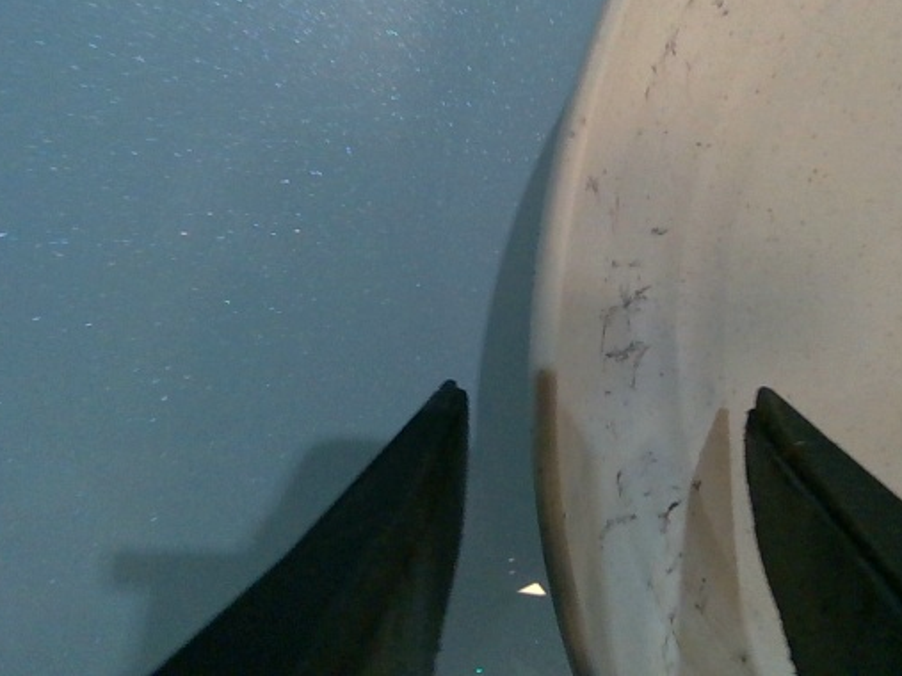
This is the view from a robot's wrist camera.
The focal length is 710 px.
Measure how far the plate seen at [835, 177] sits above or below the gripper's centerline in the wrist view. up by 0.022 m
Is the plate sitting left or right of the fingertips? right
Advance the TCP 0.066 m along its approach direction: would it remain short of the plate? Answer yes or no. no
